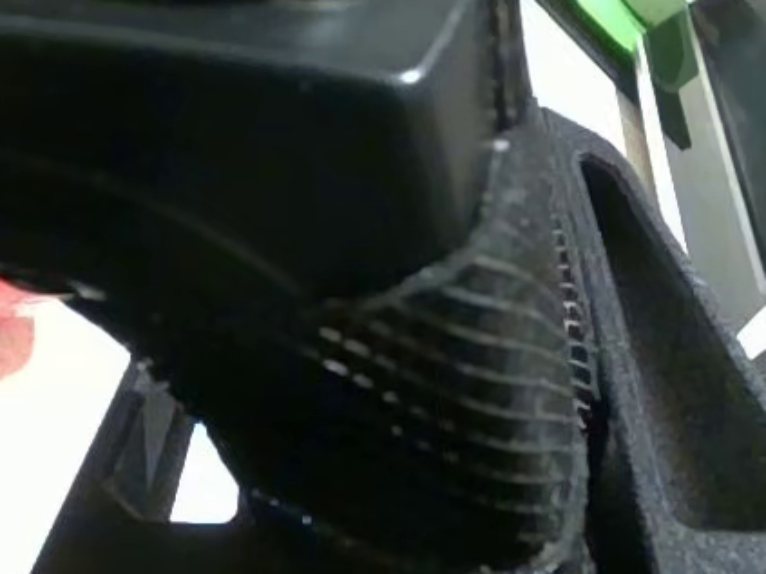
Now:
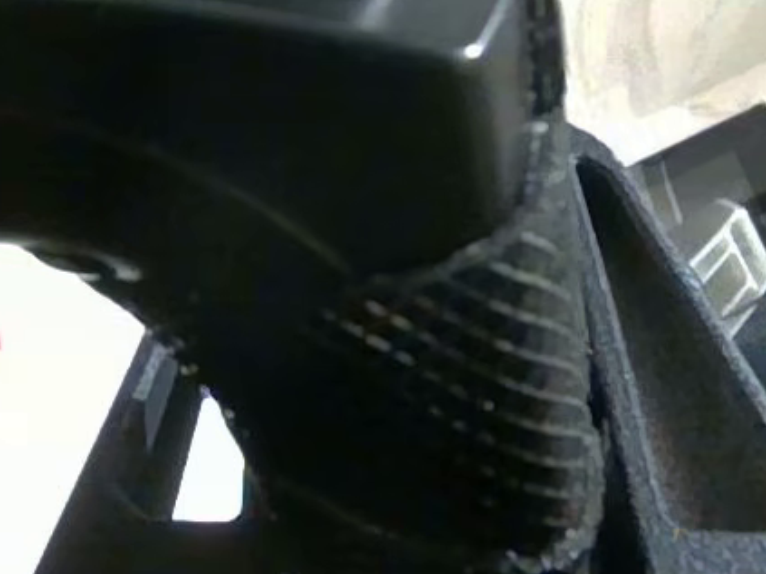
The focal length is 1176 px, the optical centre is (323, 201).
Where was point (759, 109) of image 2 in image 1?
out of view
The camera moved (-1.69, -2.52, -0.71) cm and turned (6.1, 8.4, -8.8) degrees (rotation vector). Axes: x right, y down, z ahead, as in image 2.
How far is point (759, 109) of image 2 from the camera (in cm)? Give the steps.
Same point in image 1: out of view, so can't triangulate
Depth: about 90.3 cm
